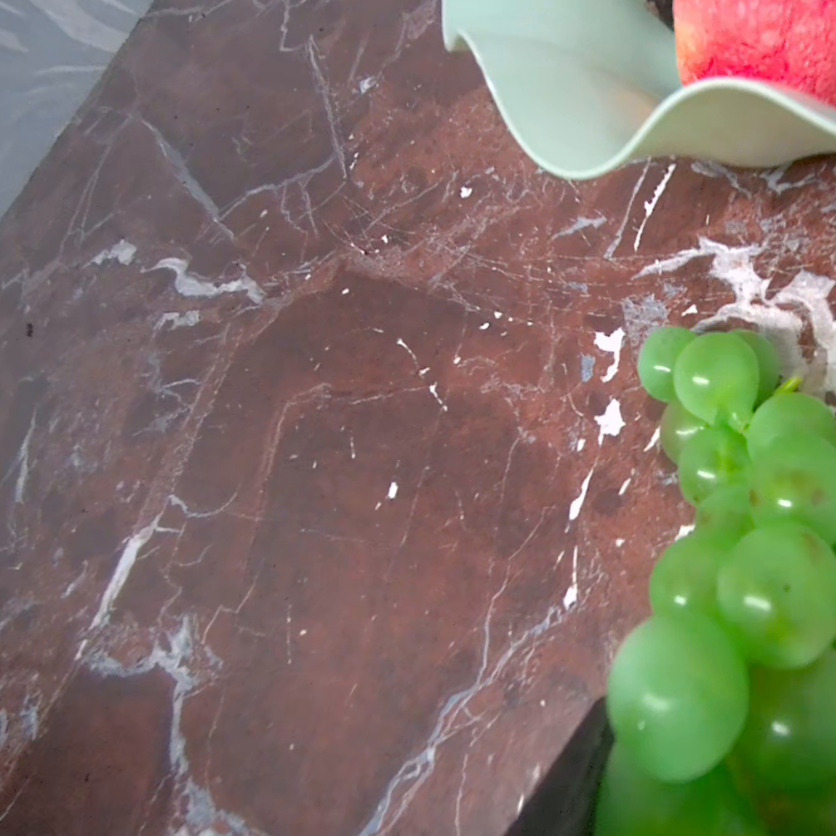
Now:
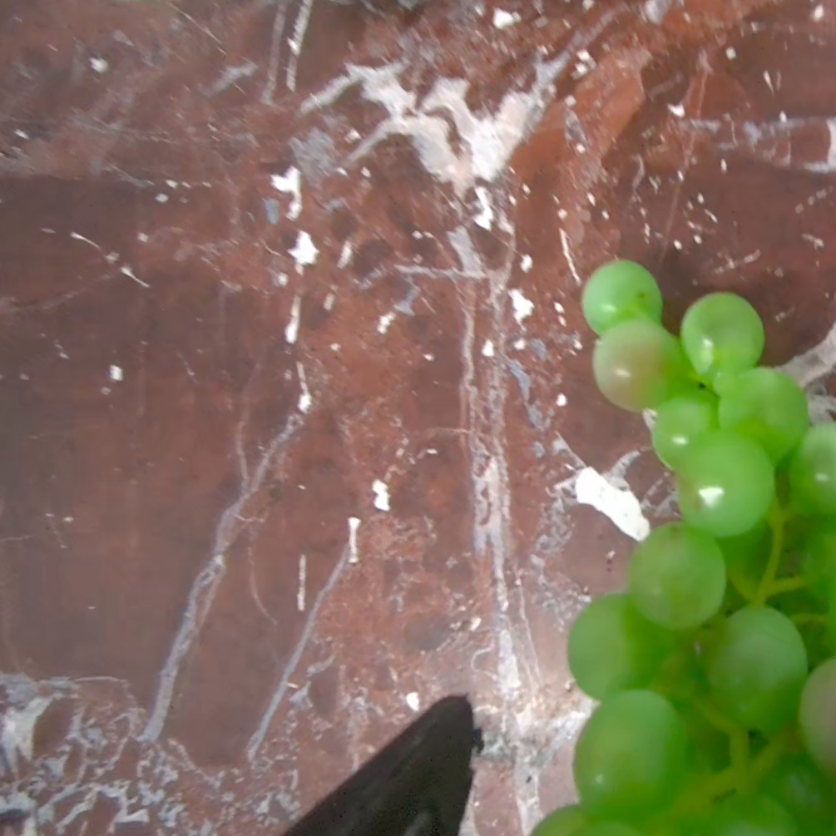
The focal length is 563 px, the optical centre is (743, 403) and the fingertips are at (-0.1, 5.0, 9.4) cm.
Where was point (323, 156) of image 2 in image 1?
[653, 324]
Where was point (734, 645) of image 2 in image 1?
out of view
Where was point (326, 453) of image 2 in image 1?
[579, 671]
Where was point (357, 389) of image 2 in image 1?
[633, 604]
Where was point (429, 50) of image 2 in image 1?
[794, 239]
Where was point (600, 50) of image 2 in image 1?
out of view
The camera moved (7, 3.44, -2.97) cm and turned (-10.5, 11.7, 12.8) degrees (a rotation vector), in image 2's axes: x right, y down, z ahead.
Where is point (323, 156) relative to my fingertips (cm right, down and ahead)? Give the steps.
In image 1: (653, 324)
Lens distortion: small
Corrected for the turn = (653, 324) rotated by (10.5, -11.7, -12.8) degrees = (494, 245)
Shift in x = 494 - 323 = 171 px
Pixels from centre = 494 - 743 = -249 px
Depth = (focal length * move right - pixels from centre * move ahead) / shift = (563 * 7 - (-249) * (-2.97)) / 171 = (3941 - 739.53) / 171 = 3201.47 / 171 = 18.7 cm
Right of the camera ≈ -14.0 cm
Down from the camera ≈ -7.7 cm
Offset = (right, down, depth) - fingertips = (-14.0, -7.7, 18.7) - (-0.1, 5.0, 9.4) = (-13.9, -12.7, 9.3) cm
Would the fingertips close on that exact spot? no
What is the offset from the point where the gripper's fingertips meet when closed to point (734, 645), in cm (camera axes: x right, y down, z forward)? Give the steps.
In image 1: out of view, so can't triangulate
Depth by eye ≈ 10.1 cm
Right of the camera ≈ -0.1 cm
Down from the camera ≈ 4.1 cm
Offset = (right, down, depth) - fingertips = (-0.1, 4.1, 10.1) - (-0.1, 5.0, 9.4) = (0.0, -0.9, 0.7) cm
Would the fingertips close on that exact spot? maybe
